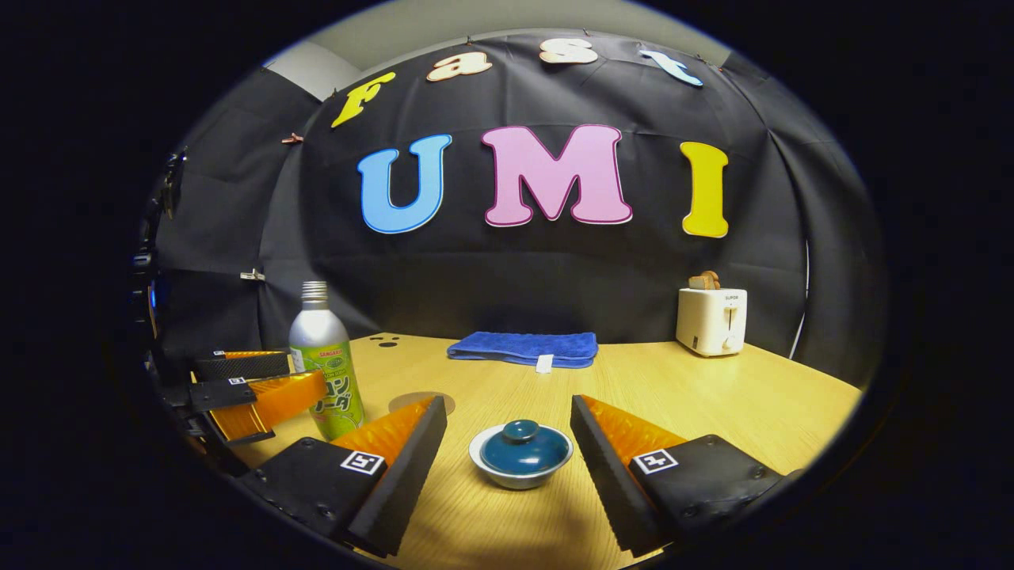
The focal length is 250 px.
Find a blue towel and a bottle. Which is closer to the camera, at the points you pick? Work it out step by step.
Blue towel: at (508, 347), depth ≈ 63.4 cm
Bottle: at (318, 337), depth ≈ 17.3 cm
Compare the depths: 17.3 < 63.4
Answer: bottle
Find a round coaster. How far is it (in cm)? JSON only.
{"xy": [406, 398], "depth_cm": 35.5}
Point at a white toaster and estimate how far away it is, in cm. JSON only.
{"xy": [713, 307], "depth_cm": 42.7}
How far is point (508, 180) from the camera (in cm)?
62.0
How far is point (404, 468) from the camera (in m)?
0.068
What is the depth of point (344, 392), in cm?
18.5
